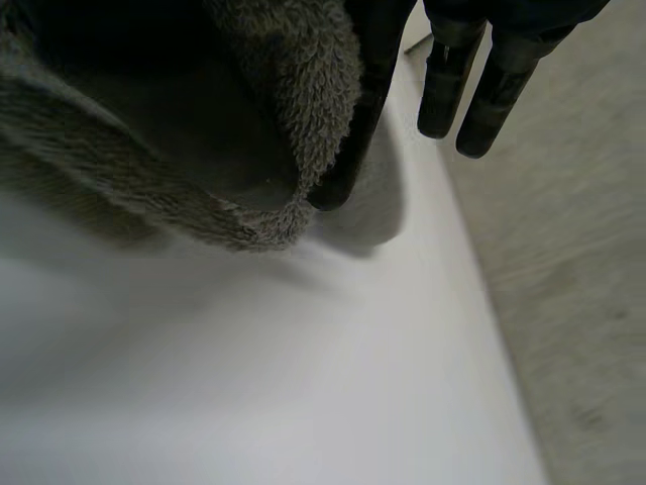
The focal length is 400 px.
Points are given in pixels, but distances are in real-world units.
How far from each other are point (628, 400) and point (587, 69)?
0.498 meters

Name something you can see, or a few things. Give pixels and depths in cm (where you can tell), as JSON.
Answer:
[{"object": "grey floor", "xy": [565, 253], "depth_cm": 56.8}, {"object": "towel", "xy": [123, 174]}]

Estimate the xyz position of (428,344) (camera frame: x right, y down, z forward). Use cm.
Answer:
(9.8, 9.4, 35.7)

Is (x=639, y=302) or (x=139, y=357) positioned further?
(x=639, y=302)

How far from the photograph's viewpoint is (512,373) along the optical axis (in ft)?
1.832

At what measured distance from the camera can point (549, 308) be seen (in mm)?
557

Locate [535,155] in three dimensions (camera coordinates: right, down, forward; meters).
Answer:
(0.352, -0.137, 0.643)

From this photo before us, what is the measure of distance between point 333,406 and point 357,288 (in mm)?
93

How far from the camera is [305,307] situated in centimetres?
23.5

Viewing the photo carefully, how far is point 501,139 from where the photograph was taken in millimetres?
690

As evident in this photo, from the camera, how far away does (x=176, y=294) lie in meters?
0.169

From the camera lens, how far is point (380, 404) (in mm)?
259

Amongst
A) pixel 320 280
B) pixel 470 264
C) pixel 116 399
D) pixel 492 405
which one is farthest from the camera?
pixel 470 264

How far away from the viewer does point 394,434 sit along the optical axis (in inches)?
10.20

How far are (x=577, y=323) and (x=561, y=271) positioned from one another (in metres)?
0.076

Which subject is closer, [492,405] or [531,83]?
[492,405]

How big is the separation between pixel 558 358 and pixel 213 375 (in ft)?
1.719

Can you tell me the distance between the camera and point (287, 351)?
20.9 centimetres
